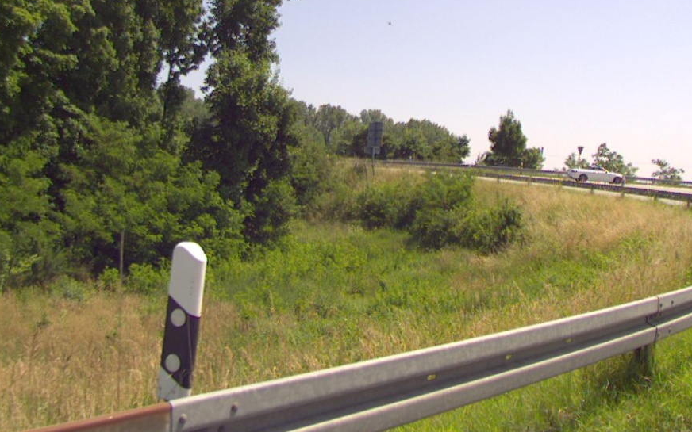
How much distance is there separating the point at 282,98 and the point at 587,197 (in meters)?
15.2

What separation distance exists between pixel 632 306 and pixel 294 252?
2959 cm

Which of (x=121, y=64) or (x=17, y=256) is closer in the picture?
(x=17, y=256)

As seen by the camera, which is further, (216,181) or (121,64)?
(121,64)

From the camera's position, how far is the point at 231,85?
1395 inches

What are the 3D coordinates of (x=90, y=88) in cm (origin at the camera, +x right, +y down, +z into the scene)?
(-1220, -589, 3677)

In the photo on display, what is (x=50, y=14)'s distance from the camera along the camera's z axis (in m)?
29.8

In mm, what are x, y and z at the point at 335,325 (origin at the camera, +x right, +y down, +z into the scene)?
(-336, 3040, 22913)

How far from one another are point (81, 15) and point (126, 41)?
2.52 meters

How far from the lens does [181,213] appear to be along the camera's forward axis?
118 ft

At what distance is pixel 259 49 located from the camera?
128 feet

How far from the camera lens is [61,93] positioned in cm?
3347

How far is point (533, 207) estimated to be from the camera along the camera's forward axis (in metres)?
42.5

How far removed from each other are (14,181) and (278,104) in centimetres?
1250

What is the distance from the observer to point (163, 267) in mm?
31307

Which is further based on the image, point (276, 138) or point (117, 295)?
point (276, 138)

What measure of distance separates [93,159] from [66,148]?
211 cm

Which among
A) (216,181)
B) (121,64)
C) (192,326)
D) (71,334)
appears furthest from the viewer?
(121,64)

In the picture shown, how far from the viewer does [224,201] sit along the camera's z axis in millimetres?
36891

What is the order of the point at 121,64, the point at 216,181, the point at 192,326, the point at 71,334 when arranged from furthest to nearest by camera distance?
1. the point at 121,64
2. the point at 216,181
3. the point at 192,326
4. the point at 71,334

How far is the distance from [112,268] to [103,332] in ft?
45.9

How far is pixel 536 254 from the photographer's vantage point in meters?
34.4

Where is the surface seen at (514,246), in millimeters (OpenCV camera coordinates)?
(7837, 1364, 37503)
